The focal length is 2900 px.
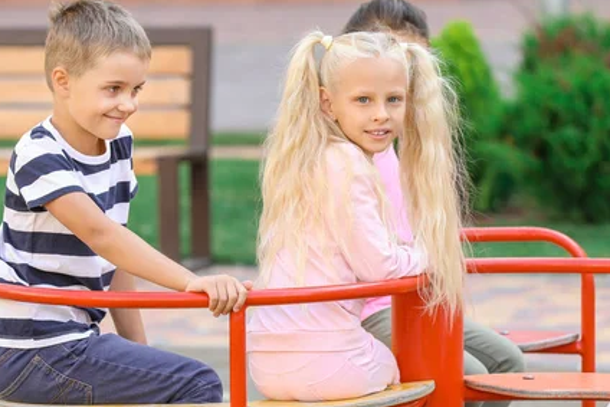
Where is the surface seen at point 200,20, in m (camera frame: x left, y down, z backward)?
(1.63, -2.86, -45.45)

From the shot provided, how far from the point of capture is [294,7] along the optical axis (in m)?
48.3

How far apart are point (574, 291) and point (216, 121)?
16283 millimetres

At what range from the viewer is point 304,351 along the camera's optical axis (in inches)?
243

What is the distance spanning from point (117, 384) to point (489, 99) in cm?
1244

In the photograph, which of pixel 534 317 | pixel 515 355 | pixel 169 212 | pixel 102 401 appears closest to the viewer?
pixel 102 401

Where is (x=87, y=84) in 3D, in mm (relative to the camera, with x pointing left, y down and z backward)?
(470, -258, -6260)

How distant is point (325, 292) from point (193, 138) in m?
9.65

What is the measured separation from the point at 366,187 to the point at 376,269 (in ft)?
0.68

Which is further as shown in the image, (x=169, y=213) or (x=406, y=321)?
(x=169, y=213)

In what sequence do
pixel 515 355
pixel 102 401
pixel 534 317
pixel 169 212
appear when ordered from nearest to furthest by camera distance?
pixel 102 401 → pixel 515 355 → pixel 534 317 → pixel 169 212

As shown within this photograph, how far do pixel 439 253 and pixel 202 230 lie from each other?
910 cm

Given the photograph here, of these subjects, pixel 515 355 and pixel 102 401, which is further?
pixel 515 355

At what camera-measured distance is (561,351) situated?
302 inches

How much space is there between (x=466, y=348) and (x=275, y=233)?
1.27 meters

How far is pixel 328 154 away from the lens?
250 inches

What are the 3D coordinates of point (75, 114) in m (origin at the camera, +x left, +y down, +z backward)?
(0.50, -0.19, -6.26)

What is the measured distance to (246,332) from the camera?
242 inches

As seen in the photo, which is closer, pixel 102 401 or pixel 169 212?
pixel 102 401

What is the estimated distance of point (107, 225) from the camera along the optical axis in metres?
6.03

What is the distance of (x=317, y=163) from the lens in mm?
6323

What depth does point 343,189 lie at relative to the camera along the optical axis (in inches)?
247

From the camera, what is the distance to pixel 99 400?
603cm
